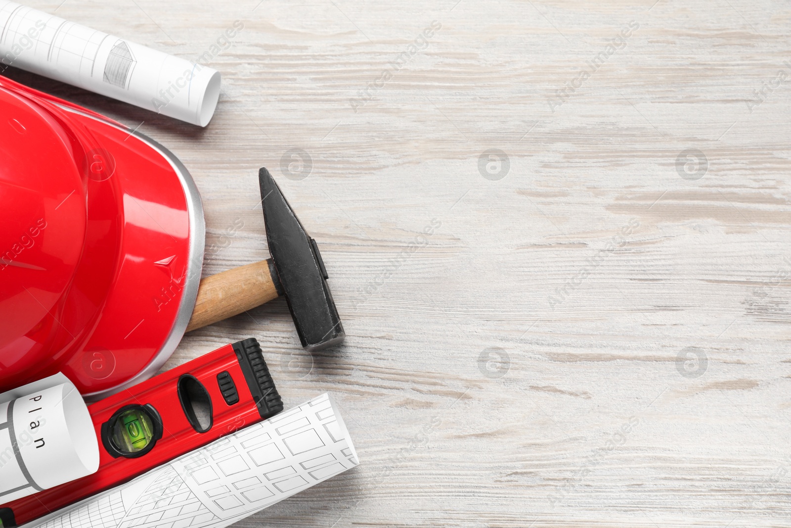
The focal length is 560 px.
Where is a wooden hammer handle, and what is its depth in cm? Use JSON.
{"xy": [233, 293], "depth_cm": 35.2}
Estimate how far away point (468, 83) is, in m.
0.396
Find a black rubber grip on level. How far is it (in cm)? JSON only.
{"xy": [258, 377], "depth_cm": 35.1}
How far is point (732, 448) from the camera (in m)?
0.366
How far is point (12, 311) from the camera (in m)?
0.283
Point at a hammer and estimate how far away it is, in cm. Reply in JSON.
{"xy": [277, 278], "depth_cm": 35.2}
